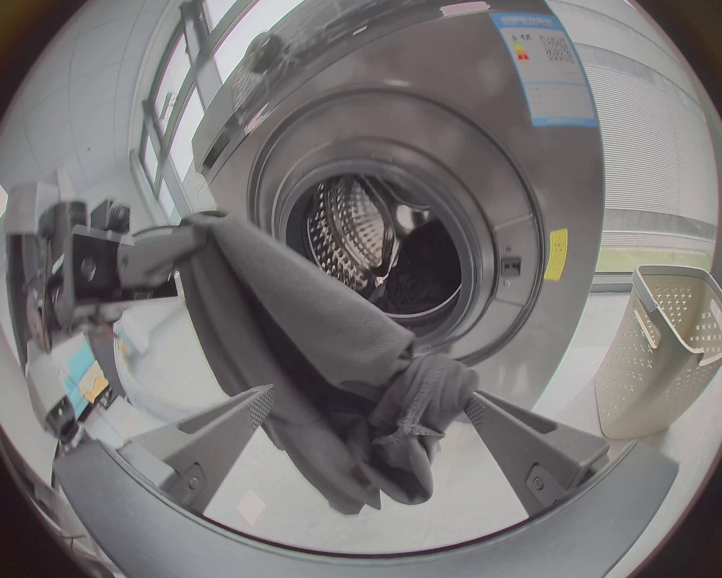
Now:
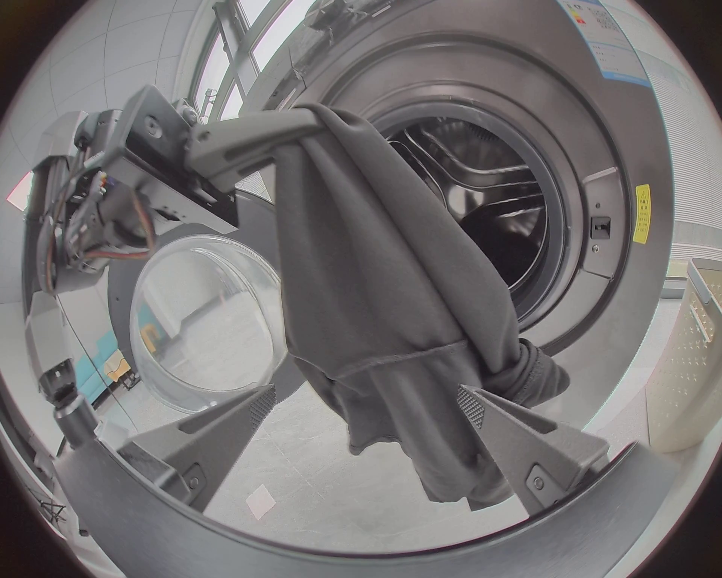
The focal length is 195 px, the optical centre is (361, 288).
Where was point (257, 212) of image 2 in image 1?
hidden
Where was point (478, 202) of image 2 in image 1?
[425, 218]
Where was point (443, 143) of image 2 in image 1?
hidden
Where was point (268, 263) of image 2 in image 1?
hidden
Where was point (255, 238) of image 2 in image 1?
hidden
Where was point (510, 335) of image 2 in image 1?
[394, 371]
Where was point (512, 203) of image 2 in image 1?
hidden
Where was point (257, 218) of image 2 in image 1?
hidden
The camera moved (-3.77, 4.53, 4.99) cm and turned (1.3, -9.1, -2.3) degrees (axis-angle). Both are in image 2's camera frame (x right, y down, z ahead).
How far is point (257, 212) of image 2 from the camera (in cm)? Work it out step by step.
Same point in image 1: hidden, so can't triangulate
Depth by eye ≈ 27.6 cm
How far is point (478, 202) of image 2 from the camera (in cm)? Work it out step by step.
Same point in image 1: (425, 218)
Lens distortion: too large to triangulate
Depth by eye ≈ 39.3 cm
